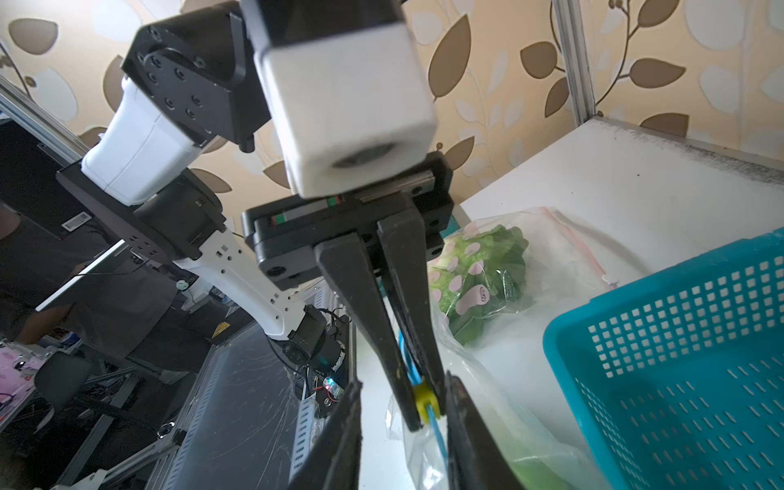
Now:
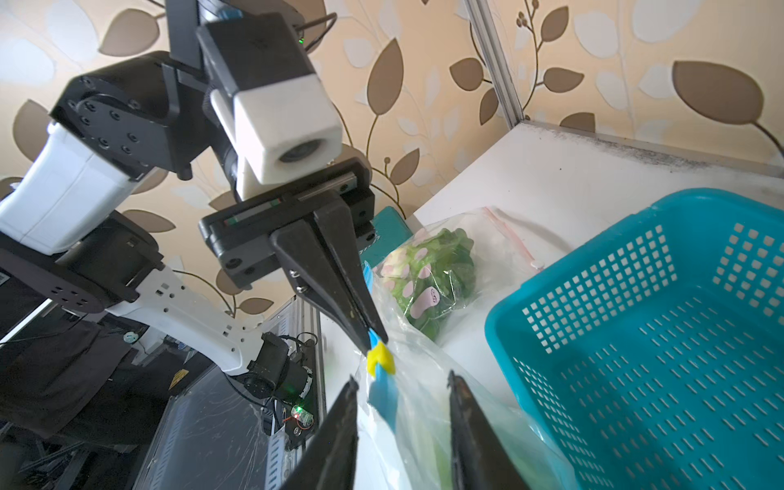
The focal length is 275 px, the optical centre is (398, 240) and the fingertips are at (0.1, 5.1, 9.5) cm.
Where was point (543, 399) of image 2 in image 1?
[606, 429]
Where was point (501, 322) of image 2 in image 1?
[563, 336]
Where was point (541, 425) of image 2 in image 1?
[606, 460]
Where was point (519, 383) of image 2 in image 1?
[582, 407]
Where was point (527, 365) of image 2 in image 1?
[587, 388]
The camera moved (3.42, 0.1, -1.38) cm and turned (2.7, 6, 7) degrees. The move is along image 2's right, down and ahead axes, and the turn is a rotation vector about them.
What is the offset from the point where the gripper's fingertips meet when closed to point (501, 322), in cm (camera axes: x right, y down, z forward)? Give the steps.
Same point in image 1: (563, 336)
Lens distortion: small
With the camera's turn undone = (563, 336) rotated by (-2.7, -6, -7) degrees = (539, 326)
Parallax in x = 539 − 501 = 38 px
Pixels from centre = 539 − 398 = 141 px
Depth = (focal length × move right − pixels from centre × move ahead) / parallax = (275 × 3.42 − 141 × (-1.38)) / 38 = (940.5 − (-194.58)) / 38 = 1135.08 / 38 = 29.9 cm
Right of the camera ≈ 11.2 cm
Down from the camera ≈ 8.4 cm
Offset = (right, down, depth) − fingertips = (11.2, 8.4, 29.9) − (0.1, 5.1, 9.5) = (11.1, 3.3, 20.4) cm
Is that point where the fingertips would close? no
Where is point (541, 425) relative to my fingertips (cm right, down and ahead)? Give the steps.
Same point in image 1: (606, 460)
Lens distortion: small
With the camera's turn undone = (606, 460) rotated by (-2.7, -6, -7) degrees = (594, 440)
Parallax in x = 594 − 541 = 53 px
Pixels from centre = 594 − 398 = 196 px
Depth = (focal length × move right − pixels from centre × move ahead) / parallax = (275 × 3.42 − 196 × (-1.38)) / 53 = (940.5 − (-270.48)) / 53 = 1210.98 / 53 = 22.8 cm
Right of the camera ≈ 11.8 cm
Down from the camera ≈ 14.4 cm
Offset = (right, down, depth) − fingertips = (11.8, 14.4, 22.8) − (0.1, 5.1, 9.5) = (11.7, 9.3, 13.3) cm
Is that point where the fingertips would close? no
